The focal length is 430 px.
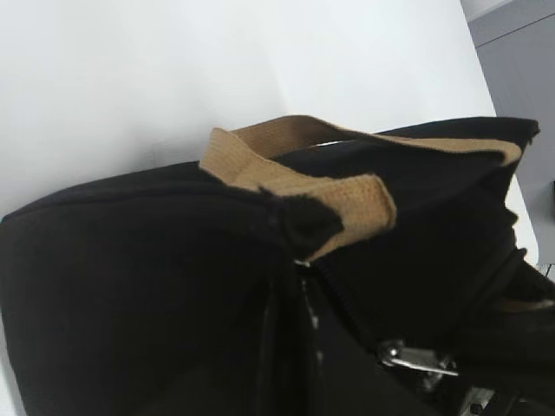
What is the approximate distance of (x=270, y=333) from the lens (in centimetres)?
8.6

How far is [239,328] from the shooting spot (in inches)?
3.48

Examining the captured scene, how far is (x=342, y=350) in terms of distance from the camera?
0.081 m

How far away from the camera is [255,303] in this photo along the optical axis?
98 millimetres

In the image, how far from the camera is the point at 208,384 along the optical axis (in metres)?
0.069

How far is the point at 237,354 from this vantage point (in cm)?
7.9

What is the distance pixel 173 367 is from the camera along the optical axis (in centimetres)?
14.3

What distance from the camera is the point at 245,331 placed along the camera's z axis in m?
0.087

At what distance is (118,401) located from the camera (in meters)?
0.151
